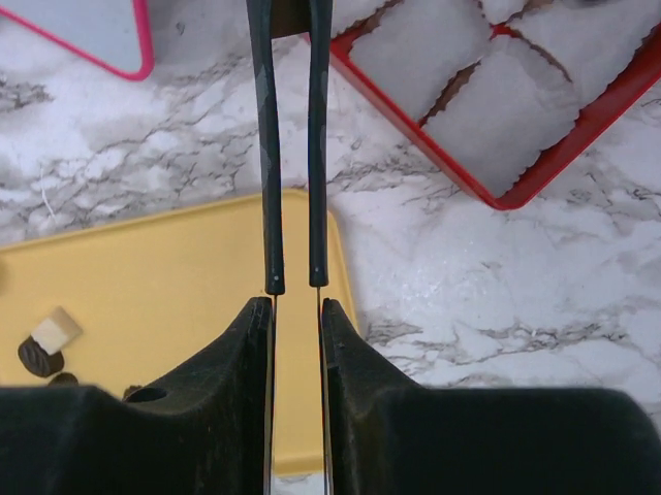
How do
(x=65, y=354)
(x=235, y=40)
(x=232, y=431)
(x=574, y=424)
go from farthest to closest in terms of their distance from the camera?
(x=65, y=354)
(x=235, y=40)
(x=232, y=431)
(x=574, y=424)

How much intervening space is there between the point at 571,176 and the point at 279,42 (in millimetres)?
209

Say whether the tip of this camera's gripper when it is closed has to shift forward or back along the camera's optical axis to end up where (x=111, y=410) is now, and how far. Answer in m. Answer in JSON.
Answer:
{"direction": "back", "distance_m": 0.114}

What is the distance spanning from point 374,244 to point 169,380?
0.798 feet

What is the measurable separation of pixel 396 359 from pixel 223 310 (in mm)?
133

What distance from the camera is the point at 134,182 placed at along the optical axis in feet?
1.027

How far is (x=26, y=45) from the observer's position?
29.4 centimetres

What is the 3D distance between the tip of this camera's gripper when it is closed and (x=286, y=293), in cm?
17.6

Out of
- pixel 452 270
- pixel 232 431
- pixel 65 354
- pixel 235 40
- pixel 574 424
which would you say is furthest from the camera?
pixel 65 354

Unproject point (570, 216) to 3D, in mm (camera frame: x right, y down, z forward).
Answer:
(160, -21, 303)

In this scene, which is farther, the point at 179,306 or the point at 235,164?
the point at 179,306

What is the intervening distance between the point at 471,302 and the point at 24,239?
1.097 feet

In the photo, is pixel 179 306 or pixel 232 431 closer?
pixel 232 431

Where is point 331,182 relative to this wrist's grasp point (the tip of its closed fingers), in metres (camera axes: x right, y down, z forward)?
(0.011, -0.064, 0.157)

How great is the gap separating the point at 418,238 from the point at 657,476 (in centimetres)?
28.5

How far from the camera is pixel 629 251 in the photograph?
12.06 inches

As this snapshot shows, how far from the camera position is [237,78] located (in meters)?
0.293

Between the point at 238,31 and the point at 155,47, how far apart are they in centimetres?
5.7

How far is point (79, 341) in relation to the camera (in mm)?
343

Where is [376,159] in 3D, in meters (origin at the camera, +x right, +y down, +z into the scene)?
(0.030, -0.059, 0.301)

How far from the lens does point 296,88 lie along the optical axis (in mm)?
292

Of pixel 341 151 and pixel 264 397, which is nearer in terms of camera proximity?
pixel 264 397

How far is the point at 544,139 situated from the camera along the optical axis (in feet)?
0.919

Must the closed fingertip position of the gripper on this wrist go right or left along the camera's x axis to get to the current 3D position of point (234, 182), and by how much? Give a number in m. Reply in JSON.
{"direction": "left", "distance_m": 0.056}

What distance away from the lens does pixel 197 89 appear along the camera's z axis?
0.295 meters

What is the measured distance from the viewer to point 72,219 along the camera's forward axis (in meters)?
0.322

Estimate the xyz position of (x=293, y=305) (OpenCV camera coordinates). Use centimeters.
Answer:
(-2.7, 4.2, 32.5)
